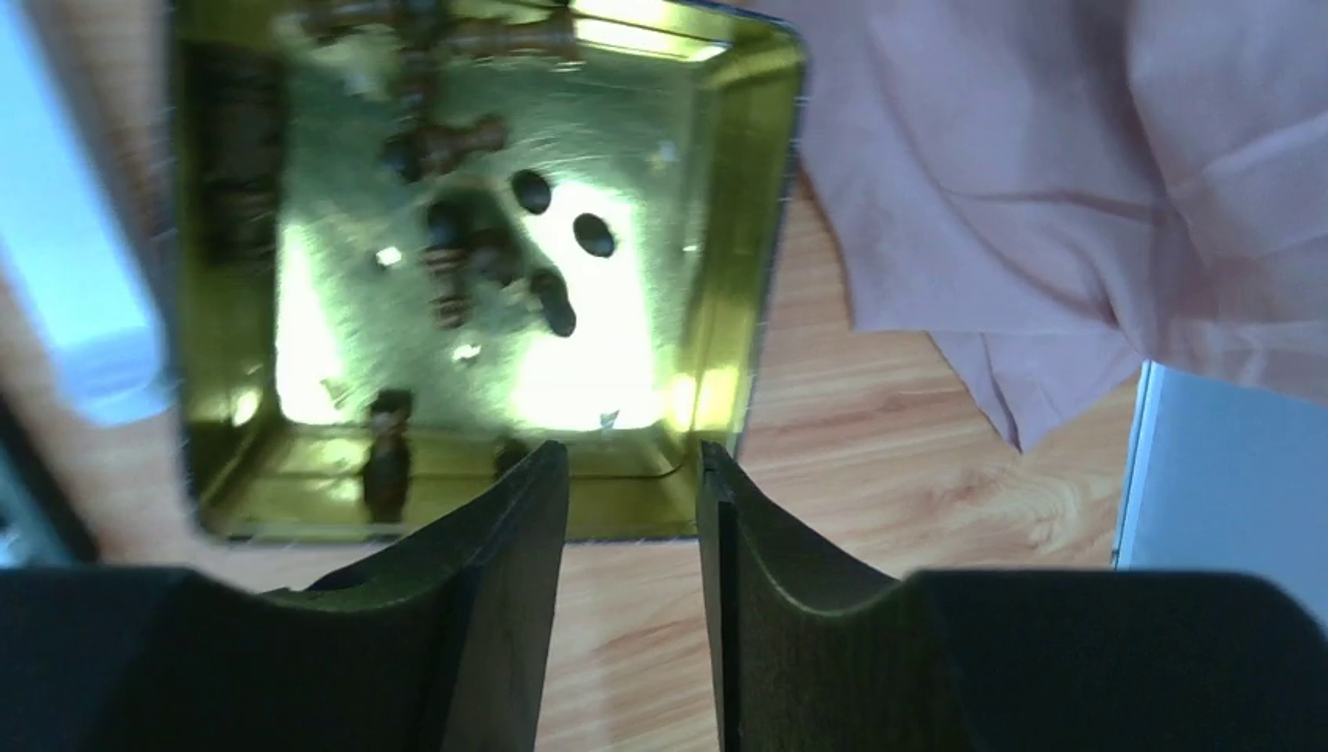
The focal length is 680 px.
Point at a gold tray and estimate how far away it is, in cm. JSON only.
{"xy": [656, 124], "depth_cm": 24.4}
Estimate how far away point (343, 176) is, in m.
0.222
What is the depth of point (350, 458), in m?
0.244
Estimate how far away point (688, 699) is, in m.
0.330
